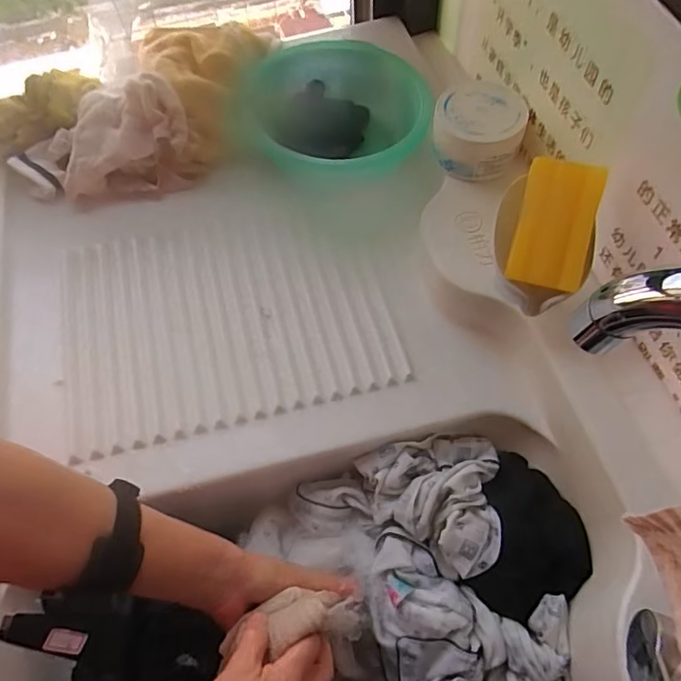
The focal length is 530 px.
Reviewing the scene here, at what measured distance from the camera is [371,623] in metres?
0.486

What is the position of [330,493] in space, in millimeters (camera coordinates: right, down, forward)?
(-10, 150, 522)

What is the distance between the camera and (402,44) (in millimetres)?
762

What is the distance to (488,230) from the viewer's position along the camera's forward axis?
55.2 cm

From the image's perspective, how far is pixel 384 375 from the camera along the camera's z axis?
21.07 inches

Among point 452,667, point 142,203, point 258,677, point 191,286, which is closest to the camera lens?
point 258,677

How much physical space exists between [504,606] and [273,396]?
0.945 feet

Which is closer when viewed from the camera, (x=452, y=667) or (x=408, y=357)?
(x=452, y=667)

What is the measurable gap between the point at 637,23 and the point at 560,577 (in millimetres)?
451

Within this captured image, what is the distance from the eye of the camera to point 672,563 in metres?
0.288

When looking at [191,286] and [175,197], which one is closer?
[191,286]

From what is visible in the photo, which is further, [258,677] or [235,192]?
[235,192]

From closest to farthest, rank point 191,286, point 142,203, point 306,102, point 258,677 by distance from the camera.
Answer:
point 258,677, point 191,286, point 142,203, point 306,102

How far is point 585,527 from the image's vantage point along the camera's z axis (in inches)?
18.92

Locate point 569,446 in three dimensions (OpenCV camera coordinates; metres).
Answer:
(0.212, 0.098, 0.494)

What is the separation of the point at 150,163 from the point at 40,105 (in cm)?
16.4

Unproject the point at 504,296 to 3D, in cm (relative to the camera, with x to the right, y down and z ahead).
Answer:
(16.0, -4.3, 52.0)

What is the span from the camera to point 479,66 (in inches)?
25.28

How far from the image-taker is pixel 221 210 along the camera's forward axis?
2.110ft

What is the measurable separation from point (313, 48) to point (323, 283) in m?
0.345

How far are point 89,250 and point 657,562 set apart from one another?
605mm

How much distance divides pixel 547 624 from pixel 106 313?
0.530 m

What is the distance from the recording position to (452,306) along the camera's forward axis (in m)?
0.538
